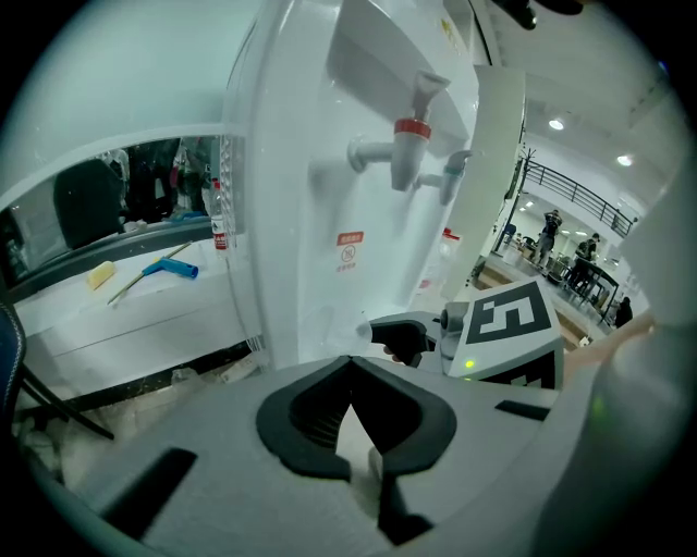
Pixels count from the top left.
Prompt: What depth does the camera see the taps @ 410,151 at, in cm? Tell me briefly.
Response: The camera is separated from the taps @ 410,151 by 8.6 cm.

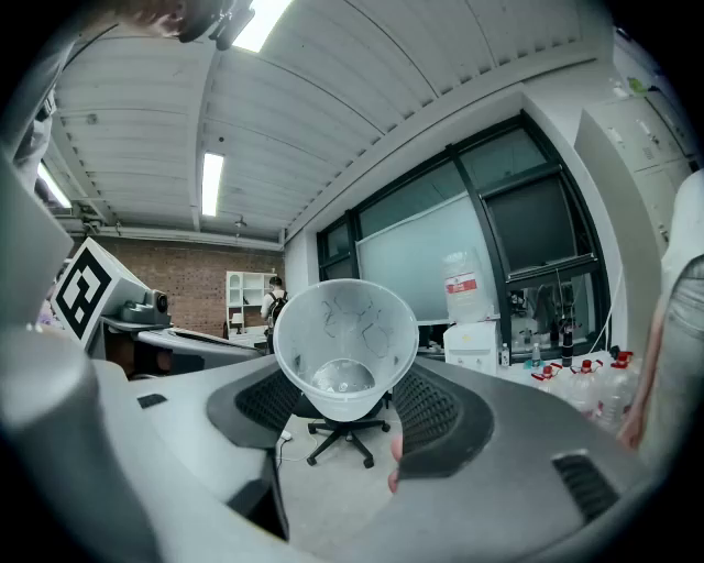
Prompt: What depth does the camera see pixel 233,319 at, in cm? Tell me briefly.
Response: The camera is separated from pixel 233,319 by 256.8 cm.

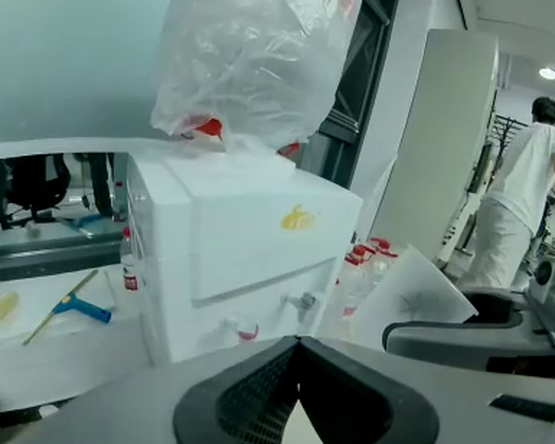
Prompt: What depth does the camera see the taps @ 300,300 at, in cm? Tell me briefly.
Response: The camera is separated from the taps @ 300,300 by 32.2 cm.

